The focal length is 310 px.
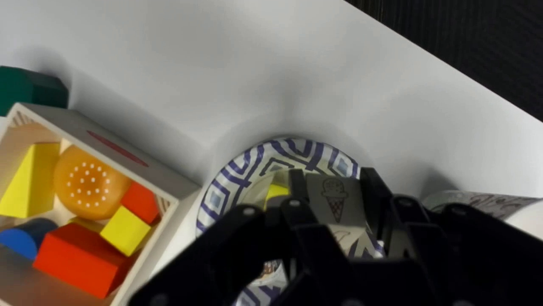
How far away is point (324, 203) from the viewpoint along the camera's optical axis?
155mm

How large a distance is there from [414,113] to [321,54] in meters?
0.095

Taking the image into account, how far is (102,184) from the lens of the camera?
0.246m

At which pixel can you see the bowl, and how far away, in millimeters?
(237, 168), 230 millimeters

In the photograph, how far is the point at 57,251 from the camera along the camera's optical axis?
0.746ft

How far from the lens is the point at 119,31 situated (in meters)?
0.263

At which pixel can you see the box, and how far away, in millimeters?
[152, 171], 233 millimeters

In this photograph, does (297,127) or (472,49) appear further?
(472,49)

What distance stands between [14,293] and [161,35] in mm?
223

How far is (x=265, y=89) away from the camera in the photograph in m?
0.266

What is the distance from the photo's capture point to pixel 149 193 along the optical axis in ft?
0.775

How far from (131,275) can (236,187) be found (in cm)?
9.2

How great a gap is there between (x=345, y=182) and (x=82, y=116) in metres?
0.226

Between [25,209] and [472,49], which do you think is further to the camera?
[472,49]

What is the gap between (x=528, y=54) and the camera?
105.2 centimetres

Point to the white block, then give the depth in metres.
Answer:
[334, 198], 0.158 metres

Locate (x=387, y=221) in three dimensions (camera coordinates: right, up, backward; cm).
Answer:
(4.7, -2.8, -12.9)

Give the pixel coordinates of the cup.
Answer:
[471, 202]

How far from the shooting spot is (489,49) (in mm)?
1053

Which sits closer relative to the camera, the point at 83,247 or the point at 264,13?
the point at 83,247

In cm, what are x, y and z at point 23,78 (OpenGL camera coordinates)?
(-18.1, 5.5, -22.5)
